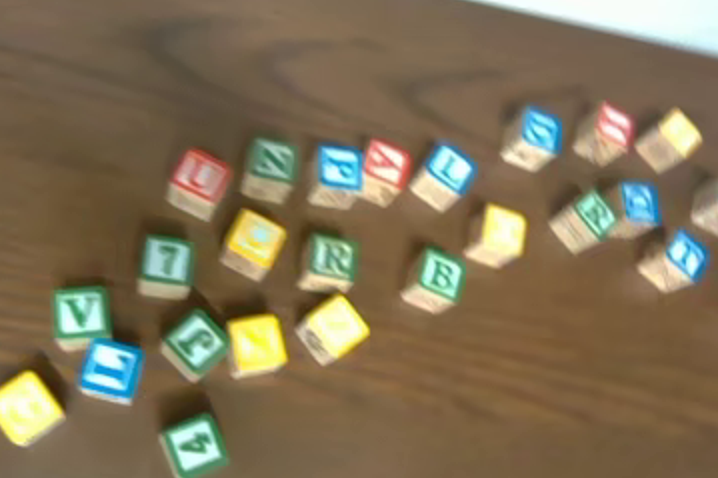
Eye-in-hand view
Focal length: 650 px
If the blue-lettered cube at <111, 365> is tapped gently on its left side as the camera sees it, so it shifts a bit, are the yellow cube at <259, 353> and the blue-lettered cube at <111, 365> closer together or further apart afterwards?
Closer together
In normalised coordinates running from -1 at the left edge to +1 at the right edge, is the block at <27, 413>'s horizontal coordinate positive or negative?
Negative
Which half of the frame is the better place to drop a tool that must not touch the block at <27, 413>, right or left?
Right
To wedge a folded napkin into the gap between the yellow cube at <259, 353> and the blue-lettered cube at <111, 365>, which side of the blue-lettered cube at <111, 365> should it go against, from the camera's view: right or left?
Right
